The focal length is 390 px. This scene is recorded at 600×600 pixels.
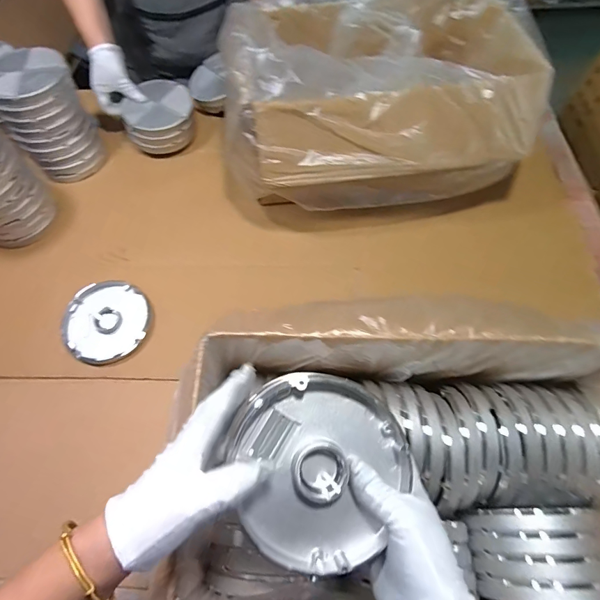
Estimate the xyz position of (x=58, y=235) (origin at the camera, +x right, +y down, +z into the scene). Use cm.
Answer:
(-43.4, -11.6, 66.6)

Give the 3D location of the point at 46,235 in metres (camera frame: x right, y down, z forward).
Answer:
(-0.453, -0.116, 0.662)

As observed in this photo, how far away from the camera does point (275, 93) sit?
51.2cm

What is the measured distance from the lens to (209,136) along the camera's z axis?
80.4 centimetres

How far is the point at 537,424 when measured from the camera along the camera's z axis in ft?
1.474

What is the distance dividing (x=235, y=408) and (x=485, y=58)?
71.3cm

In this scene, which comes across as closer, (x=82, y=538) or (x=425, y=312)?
(x=82, y=538)

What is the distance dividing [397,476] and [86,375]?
1.553 feet

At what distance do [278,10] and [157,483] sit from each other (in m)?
0.719

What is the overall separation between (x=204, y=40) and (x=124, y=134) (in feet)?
0.873

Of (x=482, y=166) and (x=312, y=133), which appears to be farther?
(x=482, y=166)

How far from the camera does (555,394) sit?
47.5cm

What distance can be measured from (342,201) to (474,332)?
0.329 meters

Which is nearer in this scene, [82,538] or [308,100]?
[82,538]

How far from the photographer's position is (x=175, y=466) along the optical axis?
0.273 meters

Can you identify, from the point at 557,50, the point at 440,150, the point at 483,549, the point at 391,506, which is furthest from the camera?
the point at 557,50

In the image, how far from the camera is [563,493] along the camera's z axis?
0.441 meters

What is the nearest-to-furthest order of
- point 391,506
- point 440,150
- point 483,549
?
point 391,506 → point 483,549 → point 440,150

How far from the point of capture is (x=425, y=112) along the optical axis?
558 mm

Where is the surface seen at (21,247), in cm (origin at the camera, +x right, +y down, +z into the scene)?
(-49.2, -9.2, 65.0)

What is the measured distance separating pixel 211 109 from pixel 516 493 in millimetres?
817

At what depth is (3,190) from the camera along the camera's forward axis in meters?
0.569

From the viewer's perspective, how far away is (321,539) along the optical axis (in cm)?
30.5
